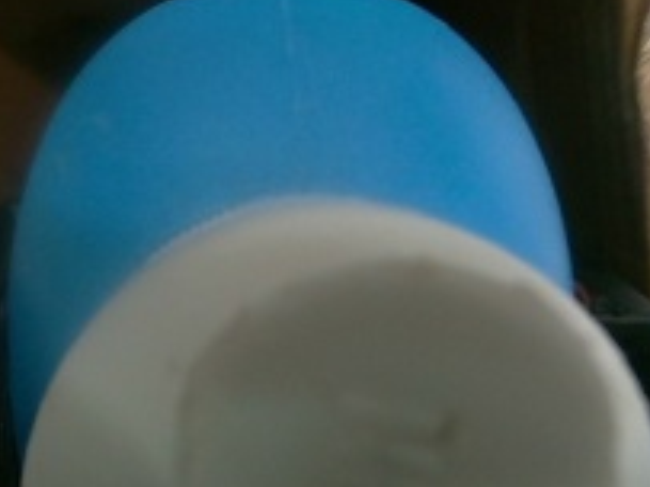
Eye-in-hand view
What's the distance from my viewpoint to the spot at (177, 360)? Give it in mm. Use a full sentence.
The spot at (177, 360) appears at a camera distance of 56 millimetres.
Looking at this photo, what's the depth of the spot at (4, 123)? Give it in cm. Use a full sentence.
The estimated depth of the spot at (4, 123) from the camera is 12.1 centimetres.
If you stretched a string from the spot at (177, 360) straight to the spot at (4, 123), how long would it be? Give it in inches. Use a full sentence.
The direct distance between the spot at (177, 360) and the spot at (4, 123) works out to 3.4 inches.
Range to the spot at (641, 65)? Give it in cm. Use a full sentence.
Looking through the camera, the spot at (641, 65) is about 8.5 centimetres away.
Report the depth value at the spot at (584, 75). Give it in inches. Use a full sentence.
In this image, the depth of the spot at (584, 75) is roughly 3.8 inches.
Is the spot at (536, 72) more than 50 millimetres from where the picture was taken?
Yes.
